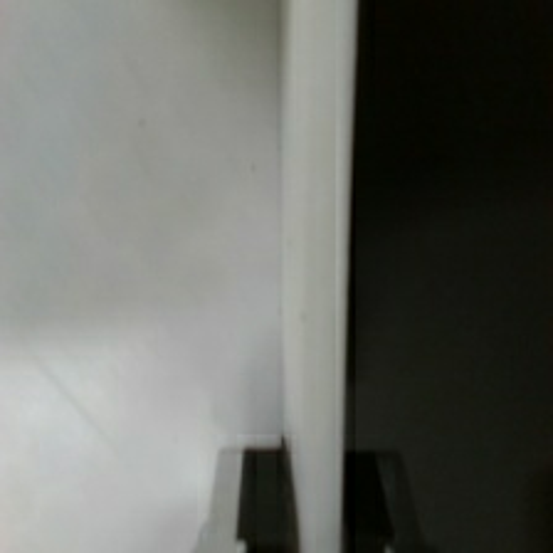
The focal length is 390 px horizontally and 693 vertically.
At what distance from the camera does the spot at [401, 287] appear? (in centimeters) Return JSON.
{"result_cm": 9.9}
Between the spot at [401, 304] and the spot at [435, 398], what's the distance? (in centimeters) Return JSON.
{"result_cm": 2.0}
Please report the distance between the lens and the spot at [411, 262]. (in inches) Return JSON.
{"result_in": 3.9}
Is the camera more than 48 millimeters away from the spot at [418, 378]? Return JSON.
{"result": true}
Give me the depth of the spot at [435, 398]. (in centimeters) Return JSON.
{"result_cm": 10.6}
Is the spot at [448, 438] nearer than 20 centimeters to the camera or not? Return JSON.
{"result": true}
